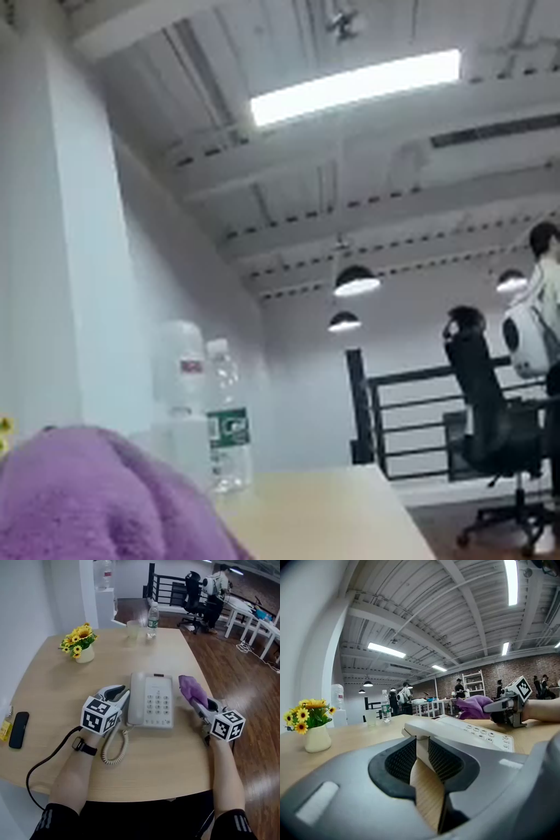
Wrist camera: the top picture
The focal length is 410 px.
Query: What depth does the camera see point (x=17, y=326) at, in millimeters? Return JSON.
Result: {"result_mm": 1193}
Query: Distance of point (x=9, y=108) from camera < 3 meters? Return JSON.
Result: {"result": true}
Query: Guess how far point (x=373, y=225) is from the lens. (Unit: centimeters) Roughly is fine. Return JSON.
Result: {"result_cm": 520}
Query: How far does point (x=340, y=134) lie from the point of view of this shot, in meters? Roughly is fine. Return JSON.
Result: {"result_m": 3.57}
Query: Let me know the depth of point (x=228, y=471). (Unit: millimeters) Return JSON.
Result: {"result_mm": 583}
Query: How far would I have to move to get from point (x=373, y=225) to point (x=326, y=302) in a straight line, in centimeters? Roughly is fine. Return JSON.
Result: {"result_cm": 114}
